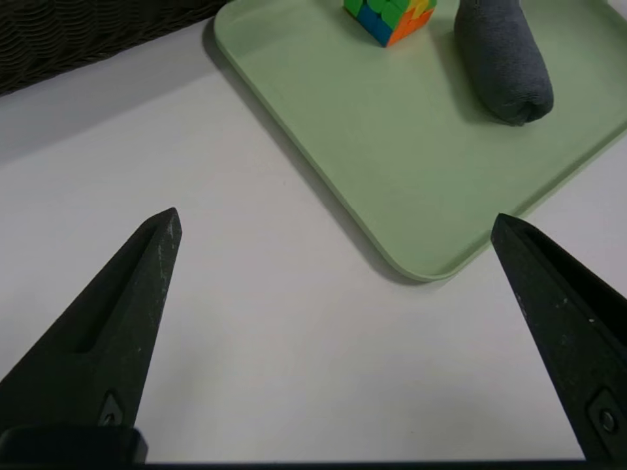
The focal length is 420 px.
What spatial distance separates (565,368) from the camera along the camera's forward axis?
90 millimetres

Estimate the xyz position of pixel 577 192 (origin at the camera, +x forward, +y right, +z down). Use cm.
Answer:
(34.3, 21.4, -3.4)

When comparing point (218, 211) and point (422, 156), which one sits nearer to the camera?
point (218, 211)

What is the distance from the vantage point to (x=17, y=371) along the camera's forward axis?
0.221 ft

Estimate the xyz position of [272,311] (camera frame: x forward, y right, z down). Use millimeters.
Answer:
(260, -26, 47)

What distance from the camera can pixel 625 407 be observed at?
0.237 feet

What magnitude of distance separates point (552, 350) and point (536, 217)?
26.2cm

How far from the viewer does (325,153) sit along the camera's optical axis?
0.31 metres

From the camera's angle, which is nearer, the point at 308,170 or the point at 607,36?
the point at 308,170

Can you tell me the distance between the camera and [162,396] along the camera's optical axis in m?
0.23

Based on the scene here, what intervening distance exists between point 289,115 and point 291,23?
95 mm

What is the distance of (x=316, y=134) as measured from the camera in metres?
0.31

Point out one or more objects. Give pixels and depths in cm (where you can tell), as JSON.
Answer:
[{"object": "puzzle cube", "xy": [390, 15]}, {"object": "dark grey rolled cloth", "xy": [502, 62], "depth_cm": 32.3}, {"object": "green tray", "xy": [385, 170], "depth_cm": 31.2}]

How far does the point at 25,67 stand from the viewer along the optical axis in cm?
26.5

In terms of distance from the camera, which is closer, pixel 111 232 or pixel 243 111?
pixel 111 232

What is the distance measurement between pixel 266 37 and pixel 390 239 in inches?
7.61

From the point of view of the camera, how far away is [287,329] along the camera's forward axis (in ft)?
0.84

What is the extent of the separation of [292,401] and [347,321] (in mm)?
59
